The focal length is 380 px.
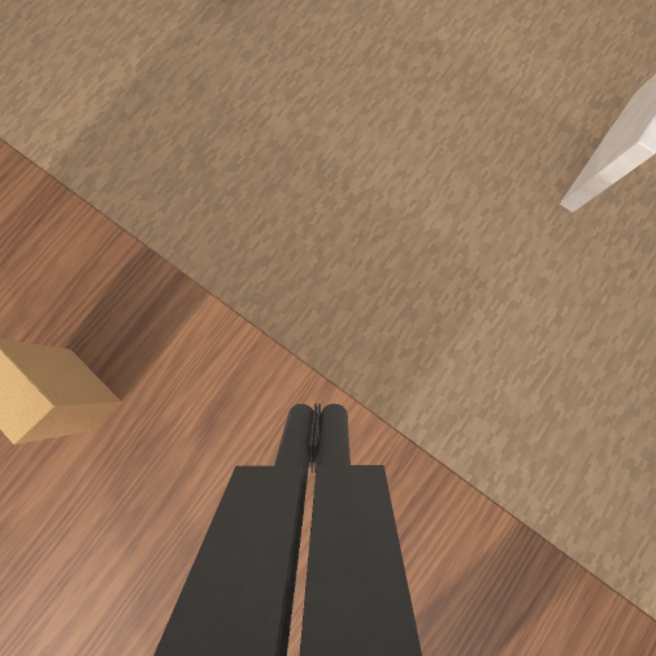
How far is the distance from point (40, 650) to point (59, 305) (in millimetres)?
318

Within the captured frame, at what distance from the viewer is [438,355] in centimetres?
122.3

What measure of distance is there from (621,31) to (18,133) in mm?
2223

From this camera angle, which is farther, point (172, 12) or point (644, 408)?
point (172, 12)

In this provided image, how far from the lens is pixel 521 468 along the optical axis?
1168mm

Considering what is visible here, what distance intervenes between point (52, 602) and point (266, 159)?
129.2 centimetres

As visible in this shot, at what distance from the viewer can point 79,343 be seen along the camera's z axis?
15.19 inches

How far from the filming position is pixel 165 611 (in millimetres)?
347

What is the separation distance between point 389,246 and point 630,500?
1114 millimetres

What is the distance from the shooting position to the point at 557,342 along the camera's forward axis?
123.2cm

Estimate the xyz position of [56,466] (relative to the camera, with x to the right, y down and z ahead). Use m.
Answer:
(-0.261, 0.134, 0.367)

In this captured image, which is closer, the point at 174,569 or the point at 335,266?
the point at 174,569

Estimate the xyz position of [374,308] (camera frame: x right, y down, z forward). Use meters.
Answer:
(0.156, -0.064, 1.247)

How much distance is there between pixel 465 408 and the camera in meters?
1.20

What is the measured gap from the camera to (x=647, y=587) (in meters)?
1.11

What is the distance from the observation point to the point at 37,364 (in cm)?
31.3
